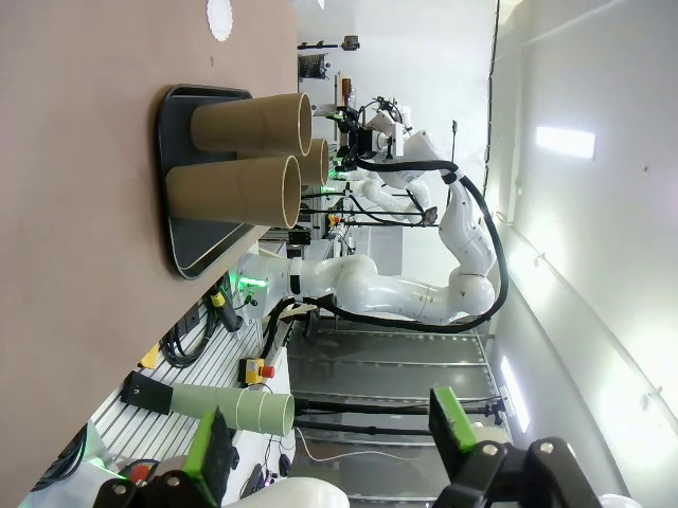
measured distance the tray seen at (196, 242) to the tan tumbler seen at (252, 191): 7.6 in.
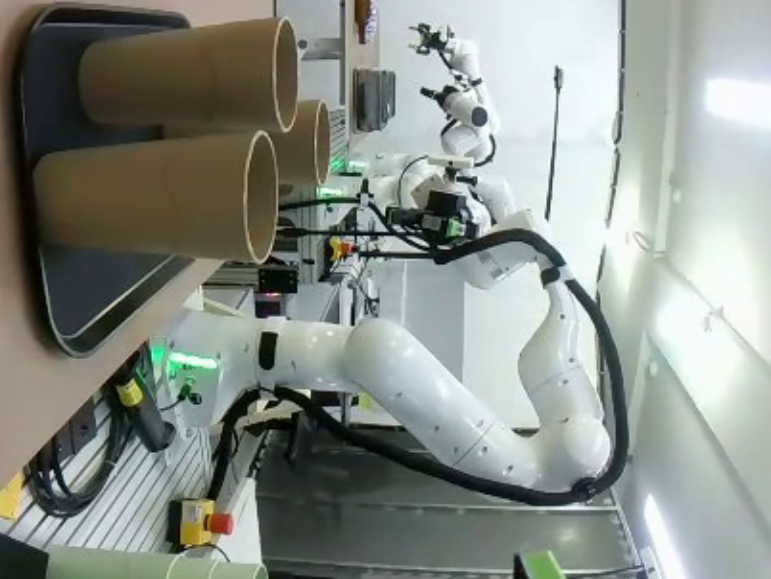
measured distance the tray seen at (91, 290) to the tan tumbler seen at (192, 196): 7.4 in.
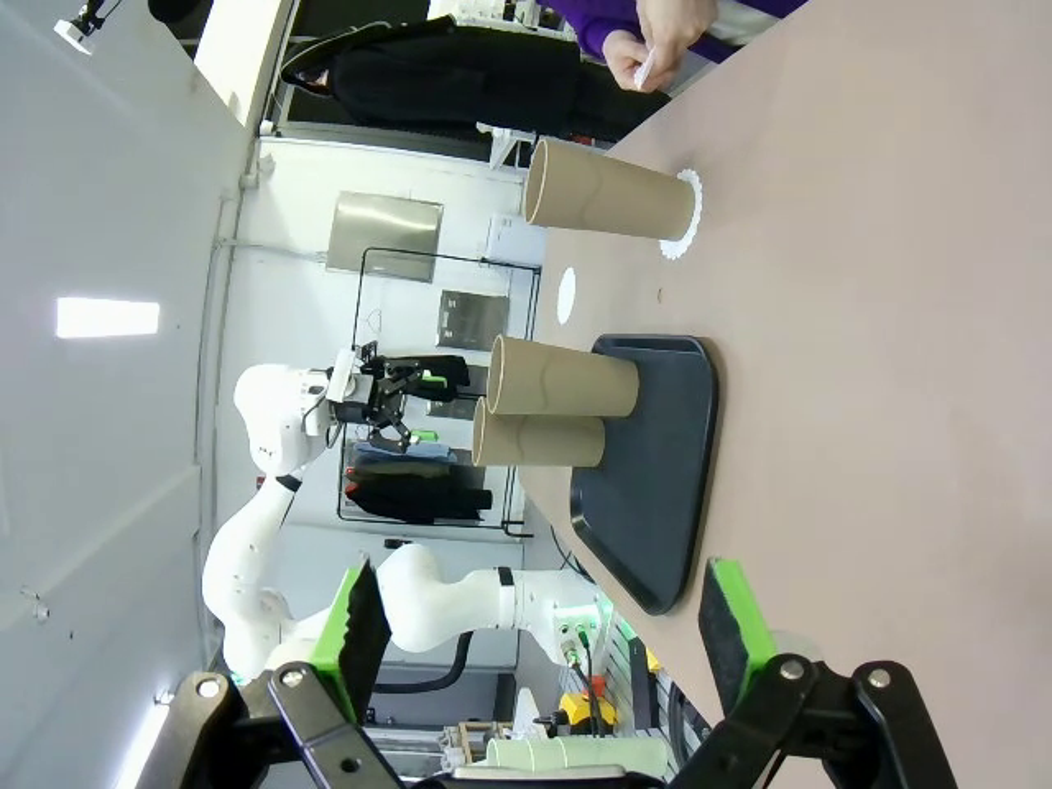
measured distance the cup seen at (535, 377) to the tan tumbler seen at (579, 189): 7.7 in.
